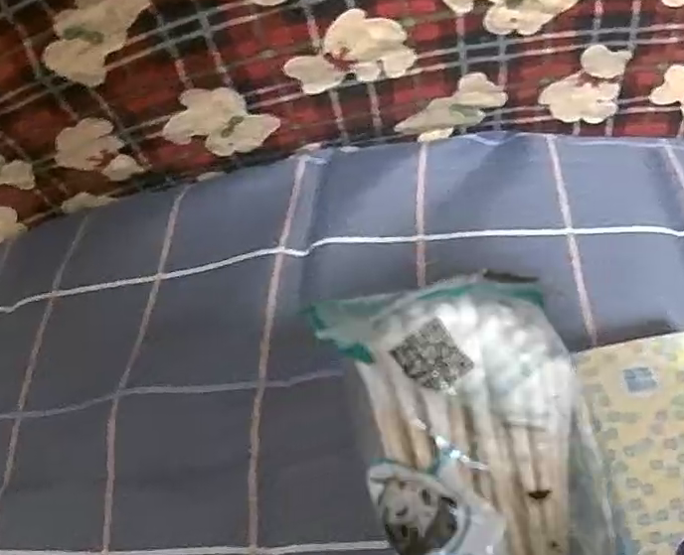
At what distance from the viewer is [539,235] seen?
14.04 inches

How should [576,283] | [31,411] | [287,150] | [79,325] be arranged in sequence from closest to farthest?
1. [576,283]
2. [31,411]
3. [79,325]
4. [287,150]

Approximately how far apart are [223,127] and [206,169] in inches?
1.77

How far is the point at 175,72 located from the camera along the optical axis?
36.5cm

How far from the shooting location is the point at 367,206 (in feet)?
1.30

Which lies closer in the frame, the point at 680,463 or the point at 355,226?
the point at 680,463

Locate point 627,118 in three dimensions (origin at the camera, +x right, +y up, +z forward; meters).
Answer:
(0.201, 0.130, 0.410)

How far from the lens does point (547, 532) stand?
0.299 ft

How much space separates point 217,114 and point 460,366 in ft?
1.13

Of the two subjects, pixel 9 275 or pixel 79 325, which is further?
pixel 9 275

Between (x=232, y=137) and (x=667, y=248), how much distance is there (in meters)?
0.30

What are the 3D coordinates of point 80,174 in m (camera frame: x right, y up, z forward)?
(-0.205, 0.091, 0.441)

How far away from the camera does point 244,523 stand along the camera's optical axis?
27.5cm

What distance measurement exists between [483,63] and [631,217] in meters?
0.14

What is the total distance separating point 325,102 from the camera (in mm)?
399

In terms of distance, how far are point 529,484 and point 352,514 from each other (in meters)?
0.19

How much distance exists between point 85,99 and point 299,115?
0.15 m

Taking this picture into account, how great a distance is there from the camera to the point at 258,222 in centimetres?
40.8

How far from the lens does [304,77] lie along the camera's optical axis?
37.9 cm

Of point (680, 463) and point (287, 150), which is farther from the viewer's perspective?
point (287, 150)

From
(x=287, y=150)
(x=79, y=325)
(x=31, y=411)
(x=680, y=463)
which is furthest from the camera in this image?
(x=287, y=150)

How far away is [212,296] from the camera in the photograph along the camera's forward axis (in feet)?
1.23

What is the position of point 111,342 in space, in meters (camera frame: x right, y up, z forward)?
(-0.149, -0.032, 0.373)
